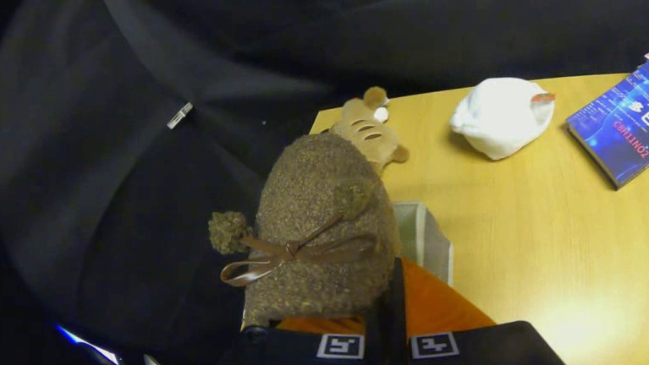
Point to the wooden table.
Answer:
(558,241)

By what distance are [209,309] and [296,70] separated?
35.03 inches

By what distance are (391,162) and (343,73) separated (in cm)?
32.8

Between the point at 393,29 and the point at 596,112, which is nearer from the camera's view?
the point at 596,112

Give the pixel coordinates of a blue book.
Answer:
(635, 129)

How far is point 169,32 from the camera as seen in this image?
2.103 feet

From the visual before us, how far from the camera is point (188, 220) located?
0.79 metres

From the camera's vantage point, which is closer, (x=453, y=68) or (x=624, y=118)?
(x=624, y=118)

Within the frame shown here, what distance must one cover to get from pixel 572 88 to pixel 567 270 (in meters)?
0.45

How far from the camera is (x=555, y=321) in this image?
0.23 m

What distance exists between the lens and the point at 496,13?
1.290 feet

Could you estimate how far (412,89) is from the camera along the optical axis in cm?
66.3

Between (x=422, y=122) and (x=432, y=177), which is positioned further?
(x=422, y=122)

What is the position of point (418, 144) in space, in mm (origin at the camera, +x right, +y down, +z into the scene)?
(189, -88, 533)

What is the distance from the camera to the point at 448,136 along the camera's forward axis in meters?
0.51

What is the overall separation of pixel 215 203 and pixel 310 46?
605 millimetres

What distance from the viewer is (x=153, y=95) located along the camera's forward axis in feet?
2.43

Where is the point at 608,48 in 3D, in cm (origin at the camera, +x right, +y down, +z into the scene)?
(67.6, -36.2, 32.0)

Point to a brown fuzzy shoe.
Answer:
[316, 231]

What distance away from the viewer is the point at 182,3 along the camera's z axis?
0.55 meters
